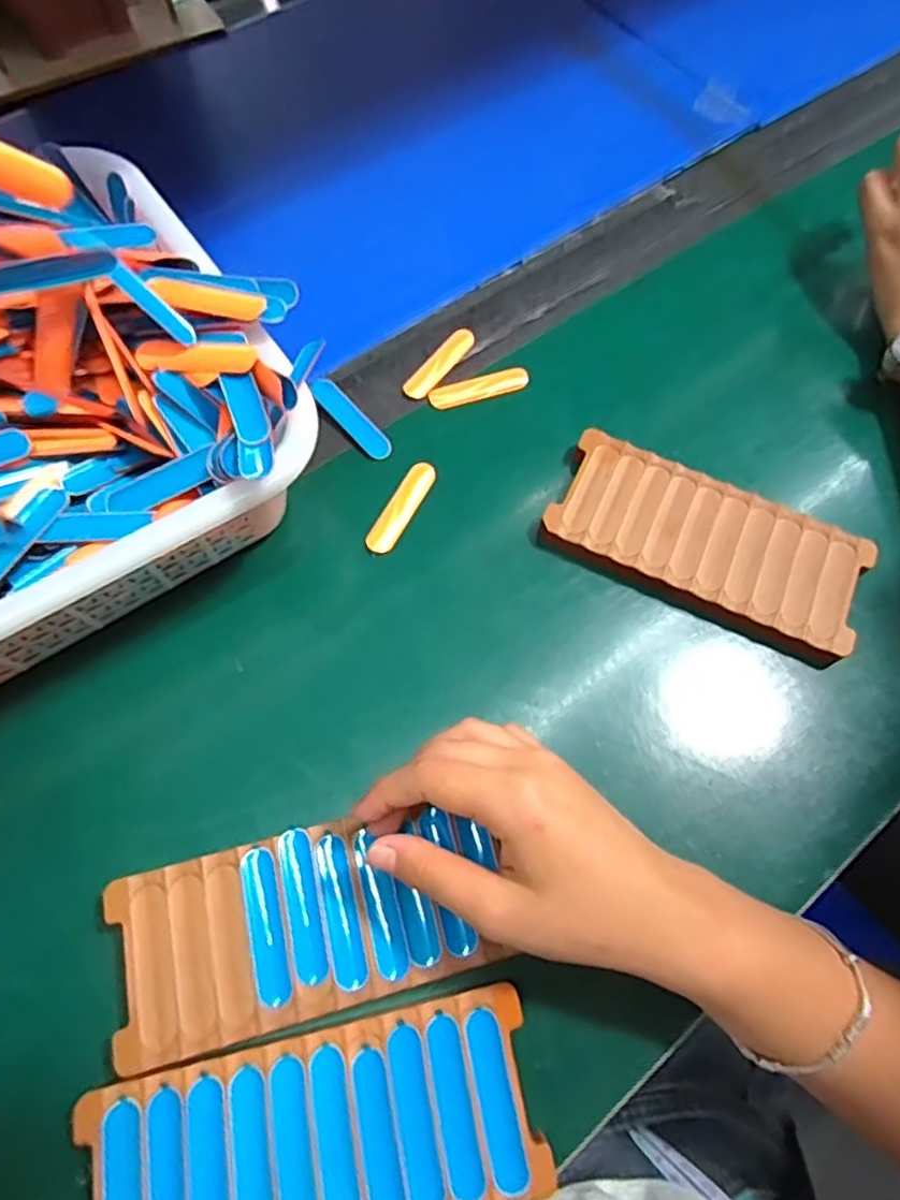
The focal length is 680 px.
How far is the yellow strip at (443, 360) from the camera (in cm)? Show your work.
Opposite edges: (472, 331), (408, 397)
Actual size ≈ 5.8 cm
Apparent size = sqrt((472 - 408)^2 + (397 - 331)^2) = 92 px
Distance from the camera = focal length * actual size / apparent size = 680 * 5.8 / 92 = 42.9 cm
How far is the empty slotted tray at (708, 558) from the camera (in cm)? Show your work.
Opposite edges: (545, 508), (856, 635)
Actual size ≈ 18.9 cm
Apparent size = sqrt((856 - 545)^2 + (635 - 508)^2) = 336 px
Distance from the camera = focal length * actual size / apparent size = 680 * 18.9 / 336 = 38.2 cm
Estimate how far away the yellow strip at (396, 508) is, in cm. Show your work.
Opposite edges: (431, 463), (372, 553)
Actual size ≈ 6.1 cm
Apparent size = sqrt((431 - 372)^2 + (553 - 463)^2) = 108 px
Distance from the camera = focal length * actual size / apparent size = 680 * 6.1 / 108 = 38.4 cm
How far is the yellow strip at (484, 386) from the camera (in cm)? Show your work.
Opposite edges: (428, 402), (529, 376)
Actual size ≈ 6.5 cm
Apparent size = sqrt((529 - 428)^2 + (402 - 376)^2) = 104 px
Distance from the camera = focal length * actual size / apparent size = 680 * 6.5 / 104 = 42.5 cm
